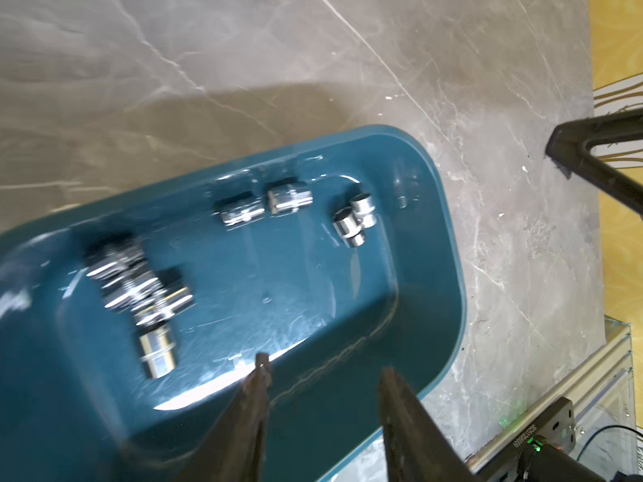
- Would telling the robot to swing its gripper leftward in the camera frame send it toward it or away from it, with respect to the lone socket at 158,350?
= toward it
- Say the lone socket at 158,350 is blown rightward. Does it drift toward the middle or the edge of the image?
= the middle
